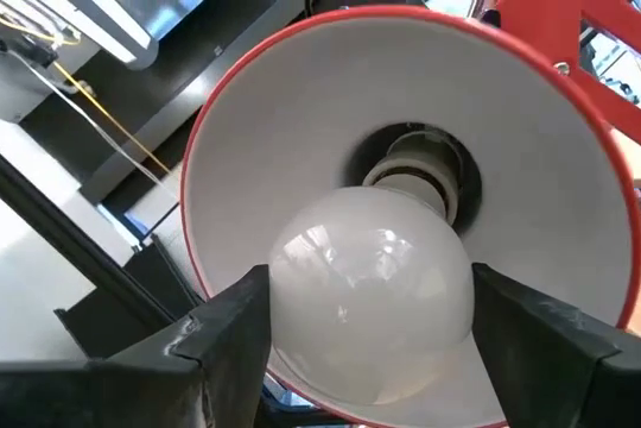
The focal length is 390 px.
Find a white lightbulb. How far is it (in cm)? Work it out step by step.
Pixel: (370, 272)
Opposite edges: (368, 187), (375, 403)
Apparent span = sqrt((375 - 368)**2 + (403 - 187)**2) = 216 px
Actual span ~ 5.6 cm
Depth = focal length * actual span / apparent span = 390 * 5.6 / 216 = 10.1 cm
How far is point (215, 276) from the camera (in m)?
0.148
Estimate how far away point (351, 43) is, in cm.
11.4
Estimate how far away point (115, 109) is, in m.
3.137
